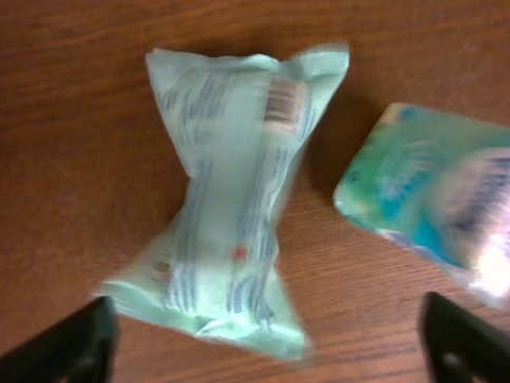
In the gripper's camera frame, the direction toward the small tissue packet at (x=242, y=104) is up.
The remaining forward travel before the fingers are even with the small tissue packet at (x=242, y=104) is 61 mm.
The lateral offset of the small tissue packet at (x=242, y=104) from the gripper fingertips is 10 mm to the left.
